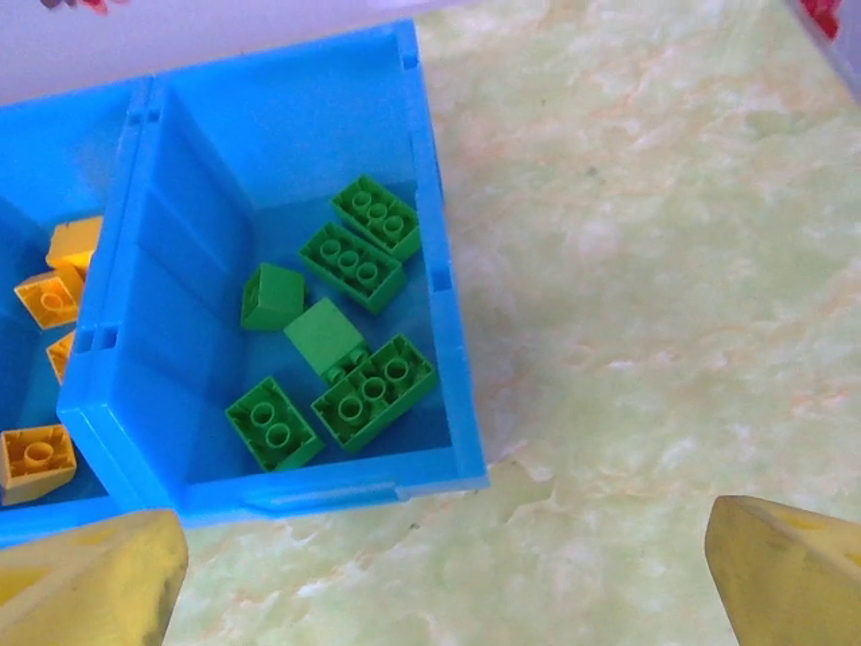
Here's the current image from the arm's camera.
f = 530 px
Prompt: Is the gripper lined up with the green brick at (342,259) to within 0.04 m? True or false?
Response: False

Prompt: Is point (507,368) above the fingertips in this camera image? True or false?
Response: True.

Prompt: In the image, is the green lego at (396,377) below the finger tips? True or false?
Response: False.

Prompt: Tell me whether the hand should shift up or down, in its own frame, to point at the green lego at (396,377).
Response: It's down.

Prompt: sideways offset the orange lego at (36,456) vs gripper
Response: From here, 0.234 m left.

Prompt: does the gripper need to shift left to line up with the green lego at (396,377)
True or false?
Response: True

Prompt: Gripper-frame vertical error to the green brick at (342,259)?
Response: Move 0.028 m down.

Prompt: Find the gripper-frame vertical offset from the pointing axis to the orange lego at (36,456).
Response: You'd move 0.125 m down.

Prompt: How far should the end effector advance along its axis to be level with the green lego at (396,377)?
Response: It's 0.189 m.

